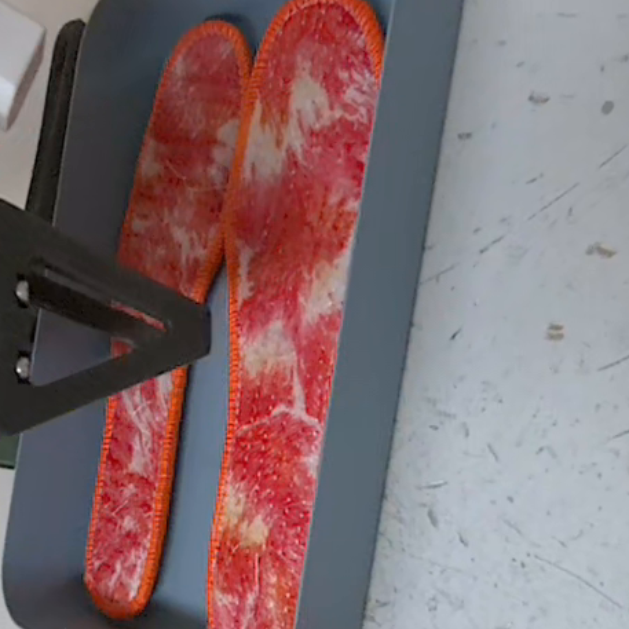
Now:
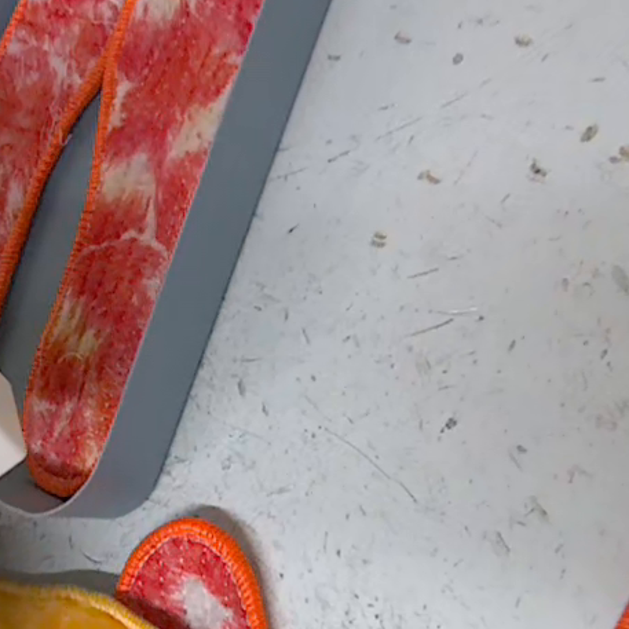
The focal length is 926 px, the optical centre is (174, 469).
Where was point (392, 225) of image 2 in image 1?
[568, 312]
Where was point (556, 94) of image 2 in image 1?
out of view
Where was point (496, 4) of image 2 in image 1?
out of view
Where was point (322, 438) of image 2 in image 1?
[534, 567]
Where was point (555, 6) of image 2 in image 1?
out of view
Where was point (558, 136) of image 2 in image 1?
out of view
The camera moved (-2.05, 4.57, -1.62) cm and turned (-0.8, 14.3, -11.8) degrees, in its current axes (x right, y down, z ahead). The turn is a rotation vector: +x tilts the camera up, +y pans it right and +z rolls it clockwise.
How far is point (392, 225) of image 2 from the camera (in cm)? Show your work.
Same point in image 1: (568, 312)
Lens distortion: small, but non-square pixels can throw off triangulation
Depth ≈ 30.3 cm
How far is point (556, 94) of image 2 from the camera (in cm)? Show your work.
Same point in image 1: out of view, so can't triangulate
Depth ≈ 28.2 cm
